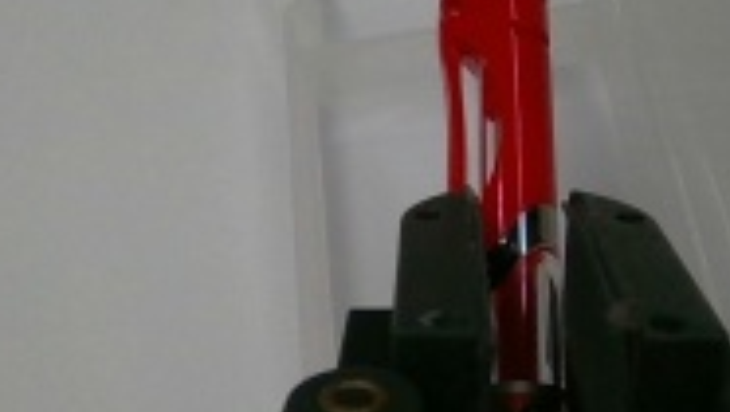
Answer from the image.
Say which is nearer to the lens: the spot at <402, 202> or the spot at <586, 402>. Answer: spot at <586, 402>
Of the two, the spot at <300, 135> and the spot at <406, 402>, which one is farther back? Answer: spot at <300, 135>
In this picture, how far from the camera is the spot at <633, 280> (centimetres)? Number only. Answer: 7.7
I'd like the distance from the camera to the spot at <241, 296>. Measure in centimetres. Number only. Answer: 18.3
Depth estimate for the spot at <327, 107>, please. Measure in centimetres. Number only. Answer: 20.1
